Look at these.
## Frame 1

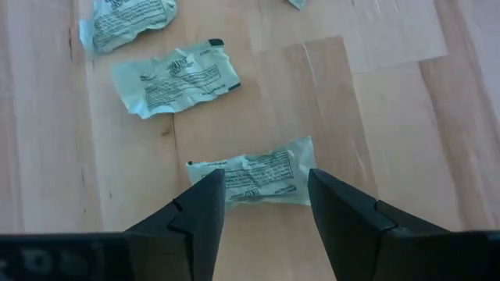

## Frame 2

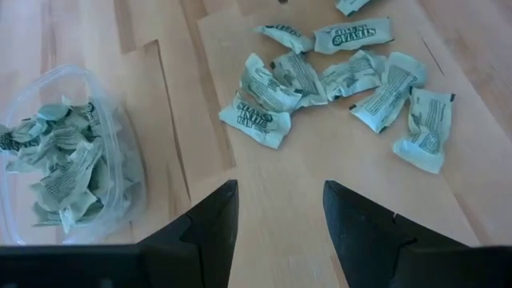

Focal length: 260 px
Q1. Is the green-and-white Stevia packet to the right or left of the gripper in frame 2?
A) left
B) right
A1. B)

